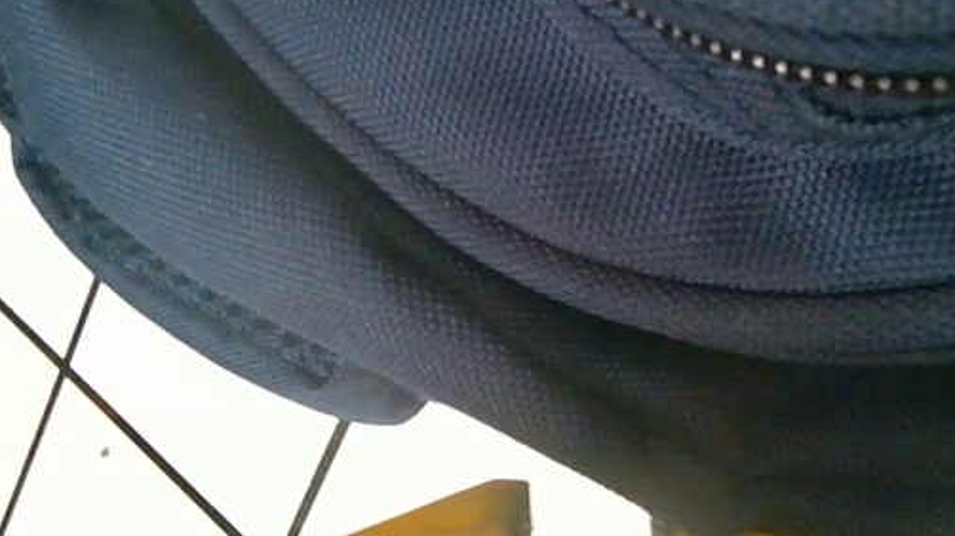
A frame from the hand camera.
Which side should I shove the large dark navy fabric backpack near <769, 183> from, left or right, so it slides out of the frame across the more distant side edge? Right.
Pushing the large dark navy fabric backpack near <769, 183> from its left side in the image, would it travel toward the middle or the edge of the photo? The edge.
